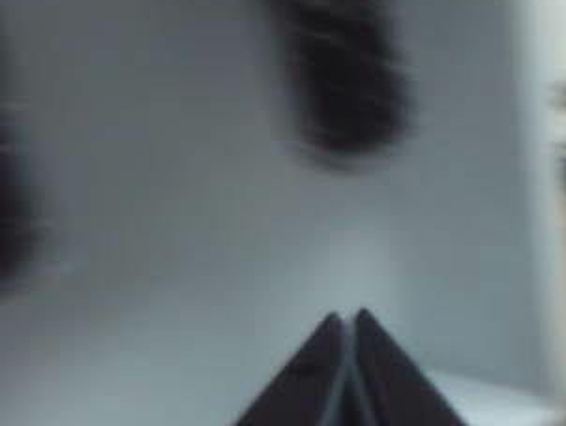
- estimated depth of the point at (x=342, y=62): 0.207 meters.
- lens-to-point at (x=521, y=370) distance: 0.291 meters.
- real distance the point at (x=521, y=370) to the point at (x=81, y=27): 0.185 meters.
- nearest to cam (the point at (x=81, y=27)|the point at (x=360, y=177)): The point at (x=81, y=27).
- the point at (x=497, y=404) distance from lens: 0.294 meters.
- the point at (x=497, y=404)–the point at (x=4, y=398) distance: 0.157 meters.
